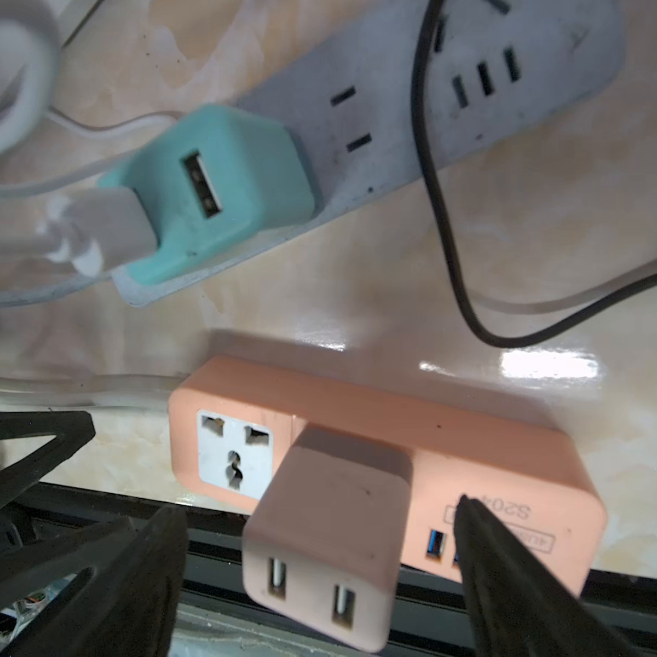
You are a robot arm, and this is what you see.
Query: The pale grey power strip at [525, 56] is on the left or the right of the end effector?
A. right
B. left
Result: A. right
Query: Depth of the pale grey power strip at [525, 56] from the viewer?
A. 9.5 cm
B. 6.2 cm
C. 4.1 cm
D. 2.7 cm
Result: A. 9.5 cm
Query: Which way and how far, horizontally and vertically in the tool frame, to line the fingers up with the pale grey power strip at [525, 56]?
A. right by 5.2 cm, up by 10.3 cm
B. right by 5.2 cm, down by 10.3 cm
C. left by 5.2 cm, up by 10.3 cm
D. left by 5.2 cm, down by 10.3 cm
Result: A. right by 5.2 cm, up by 10.3 cm
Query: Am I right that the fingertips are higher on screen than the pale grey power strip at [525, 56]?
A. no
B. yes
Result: A. no
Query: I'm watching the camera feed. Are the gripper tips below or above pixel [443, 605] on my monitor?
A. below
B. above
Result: B. above
